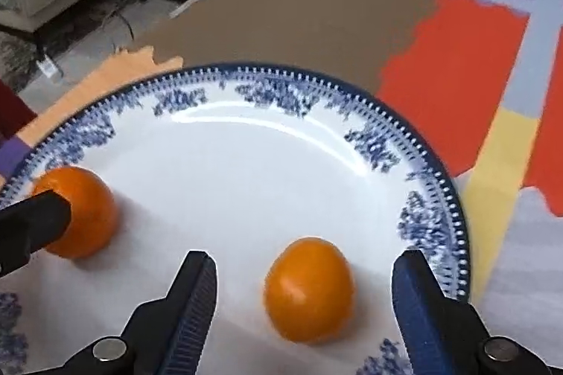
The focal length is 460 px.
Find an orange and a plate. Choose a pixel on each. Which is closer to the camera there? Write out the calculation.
Orange: at (307, 286), depth ≈ 14.0 cm
Plate: at (237, 161), depth ≈ 21.9 cm
Compare the depths: 14.0 < 21.9
Closer to the camera: orange
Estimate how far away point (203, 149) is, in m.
0.225
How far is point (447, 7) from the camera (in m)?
0.322
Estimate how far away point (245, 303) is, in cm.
16.7
